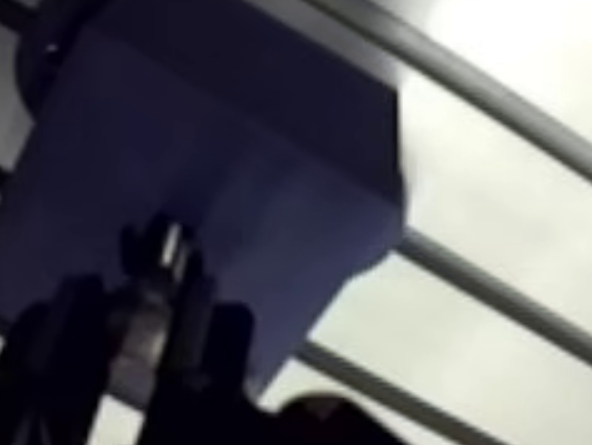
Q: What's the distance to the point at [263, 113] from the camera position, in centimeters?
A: 19.6 centimeters.
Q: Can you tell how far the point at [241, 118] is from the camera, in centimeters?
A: 19.1 centimeters.
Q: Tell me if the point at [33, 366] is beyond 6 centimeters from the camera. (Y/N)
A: Y.
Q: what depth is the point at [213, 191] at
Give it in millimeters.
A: 199 millimeters.
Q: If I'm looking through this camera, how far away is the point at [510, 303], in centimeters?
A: 29.4 centimeters.
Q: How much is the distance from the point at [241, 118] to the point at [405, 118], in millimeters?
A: 81 millimeters.
